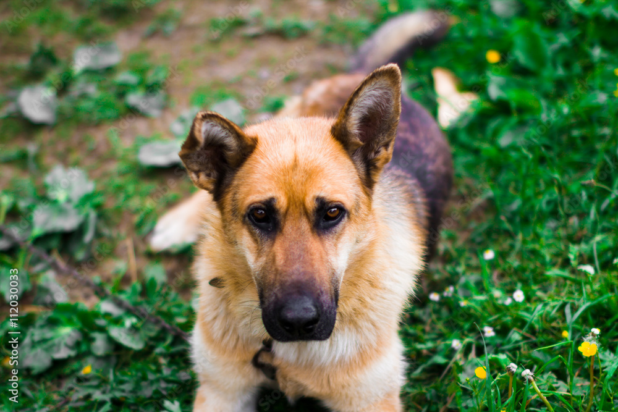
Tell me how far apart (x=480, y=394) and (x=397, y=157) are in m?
1.94

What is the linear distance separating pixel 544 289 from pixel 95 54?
6.22 meters

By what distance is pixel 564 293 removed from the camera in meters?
3.26

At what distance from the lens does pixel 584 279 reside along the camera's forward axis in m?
3.26

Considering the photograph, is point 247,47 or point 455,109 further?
point 247,47

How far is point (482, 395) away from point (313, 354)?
1131 millimetres

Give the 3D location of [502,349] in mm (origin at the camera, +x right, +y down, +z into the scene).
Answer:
(1426, 1059, 3131)

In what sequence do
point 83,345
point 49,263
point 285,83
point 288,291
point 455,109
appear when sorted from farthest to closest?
point 285,83, point 455,109, point 49,263, point 83,345, point 288,291

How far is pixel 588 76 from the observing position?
4535 millimetres

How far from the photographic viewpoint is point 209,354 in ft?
9.57

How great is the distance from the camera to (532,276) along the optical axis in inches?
140

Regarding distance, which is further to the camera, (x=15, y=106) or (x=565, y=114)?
(x=15, y=106)

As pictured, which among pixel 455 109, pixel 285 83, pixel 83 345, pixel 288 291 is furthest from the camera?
pixel 285 83

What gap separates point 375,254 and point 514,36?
3616mm

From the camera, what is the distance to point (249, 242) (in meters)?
2.53

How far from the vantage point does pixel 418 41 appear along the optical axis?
538 centimetres

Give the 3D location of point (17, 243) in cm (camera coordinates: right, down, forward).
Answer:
(-292, 37, 425)

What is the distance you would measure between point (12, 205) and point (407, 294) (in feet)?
13.9

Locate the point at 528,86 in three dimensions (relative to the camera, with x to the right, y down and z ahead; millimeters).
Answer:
(2427, -1324, 4684)

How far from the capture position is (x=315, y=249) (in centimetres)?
240

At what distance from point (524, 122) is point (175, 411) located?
13.8ft

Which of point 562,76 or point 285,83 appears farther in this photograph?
point 285,83

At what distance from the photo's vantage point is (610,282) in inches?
124
